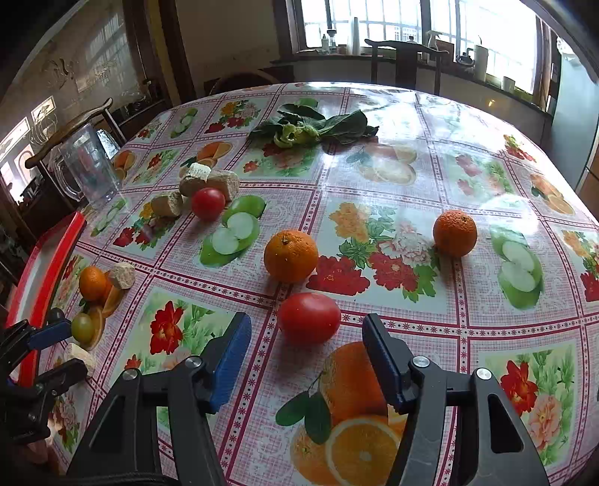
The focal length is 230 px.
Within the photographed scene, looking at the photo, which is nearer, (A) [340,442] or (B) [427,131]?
(A) [340,442]

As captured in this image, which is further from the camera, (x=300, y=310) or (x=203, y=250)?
(x=203, y=250)

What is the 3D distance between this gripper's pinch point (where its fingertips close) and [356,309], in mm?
32

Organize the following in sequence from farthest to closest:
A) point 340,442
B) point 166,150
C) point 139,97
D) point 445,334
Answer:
point 139,97
point 166,150
point 445,334
point 340,442

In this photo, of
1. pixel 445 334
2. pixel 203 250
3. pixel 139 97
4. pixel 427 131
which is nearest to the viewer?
pixel 445 334

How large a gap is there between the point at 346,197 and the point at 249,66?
1.711 metres

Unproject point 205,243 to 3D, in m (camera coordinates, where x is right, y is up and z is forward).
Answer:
(-0.088, 0.012, 0.189)

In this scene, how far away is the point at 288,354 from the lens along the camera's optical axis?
0.126 metres

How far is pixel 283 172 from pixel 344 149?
3.18 inches

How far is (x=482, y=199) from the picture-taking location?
0.593ft

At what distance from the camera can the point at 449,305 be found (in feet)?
0.425

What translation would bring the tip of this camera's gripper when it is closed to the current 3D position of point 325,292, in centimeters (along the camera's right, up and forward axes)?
(1.2, 1.4, 2.0)

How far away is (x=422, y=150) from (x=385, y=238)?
0.501 feet

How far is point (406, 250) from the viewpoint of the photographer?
16.2cm

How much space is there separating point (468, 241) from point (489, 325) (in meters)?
0.061

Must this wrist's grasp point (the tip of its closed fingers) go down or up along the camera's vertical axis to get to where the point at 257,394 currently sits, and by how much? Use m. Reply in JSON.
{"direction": "down", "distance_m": 0.041}

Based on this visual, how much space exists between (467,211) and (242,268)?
0.206 m

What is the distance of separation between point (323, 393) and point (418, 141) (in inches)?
11.46

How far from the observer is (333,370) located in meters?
0.117

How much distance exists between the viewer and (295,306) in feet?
0.385

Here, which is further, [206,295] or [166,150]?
[166,150]

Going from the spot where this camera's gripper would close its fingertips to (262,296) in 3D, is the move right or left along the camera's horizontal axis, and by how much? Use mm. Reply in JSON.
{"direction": "left", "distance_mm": 30}

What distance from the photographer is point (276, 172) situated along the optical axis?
0.240m

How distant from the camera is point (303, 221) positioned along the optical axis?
0.190 meters

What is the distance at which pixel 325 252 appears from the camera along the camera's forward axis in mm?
168

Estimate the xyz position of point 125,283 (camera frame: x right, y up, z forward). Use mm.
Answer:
(-159, -23, 158)

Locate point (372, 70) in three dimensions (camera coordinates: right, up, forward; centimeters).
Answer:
(37.7, 105.0, 93.2)
